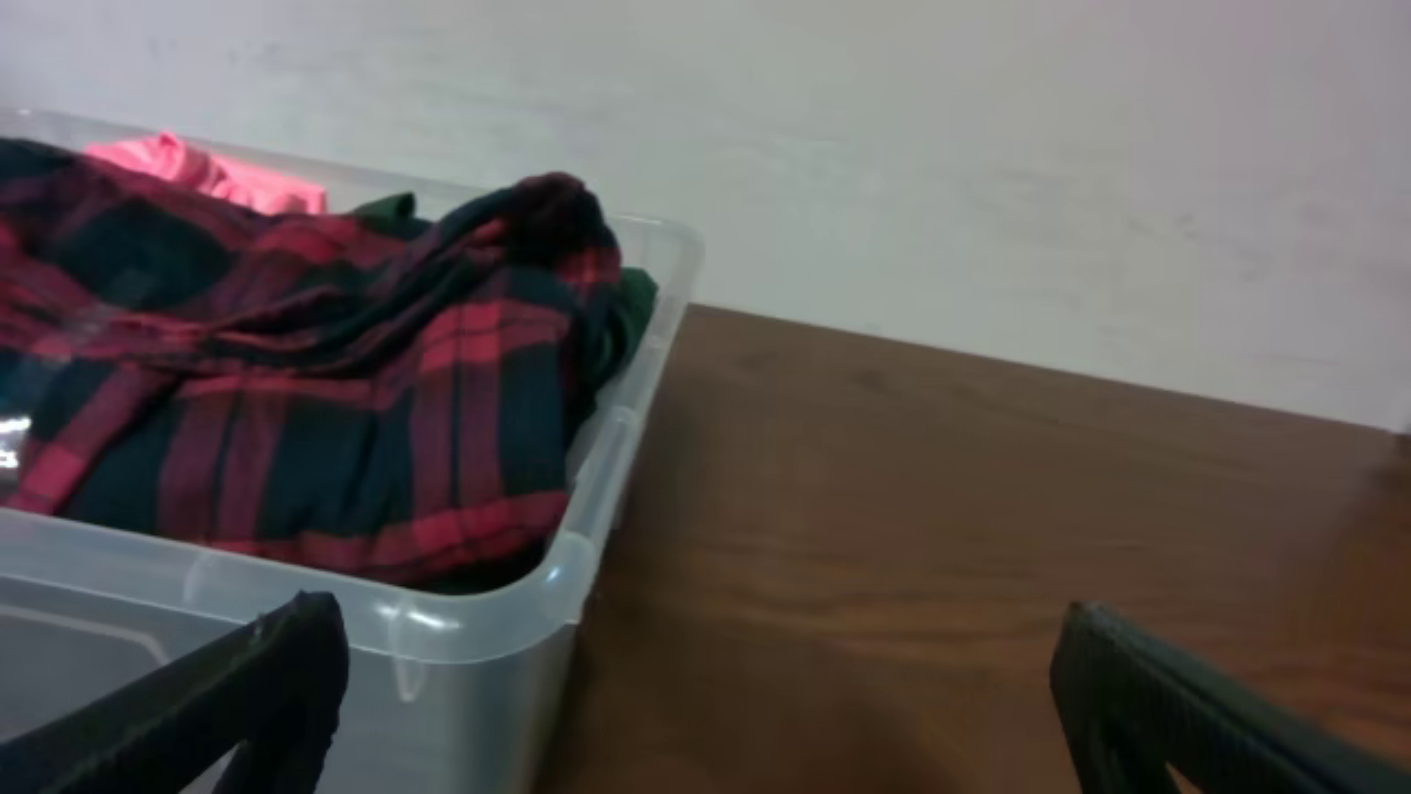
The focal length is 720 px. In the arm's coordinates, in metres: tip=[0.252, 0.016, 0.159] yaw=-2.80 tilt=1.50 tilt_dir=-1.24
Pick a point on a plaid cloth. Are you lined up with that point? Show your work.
Plaid cloth: at (296, 384)
Where the gripper would land if it went straight down: below the picture
Error right in the picture ~ -0.127 m
Error up in the picture ~ 0.135 m
Picture right, in the arm's axes = (cos(yaw), sin(yaw)) = (cos(-2.80), sin(-2.80)) = (-0.942, -0.335)
Picture up, in the arm's axes = (-sin(yaw), cos(yaw)) = (0.335, -0.942)
Move = error right * picture right + error up * picture up = -0.127 * (-0.942, -0.335) + 0.135 * (0.335, -0.942) = (0.165, -0.085) m
Target = tip + move = (0.252, 0.016) + (0.165, -0.085) = (0.417, -0.069) m
Length of the move = sqrt(0.165**2 + (-0.085)**2) = 0.186 m
Lined up (within 0.02 m)? 0.186 >= 0.02, so no
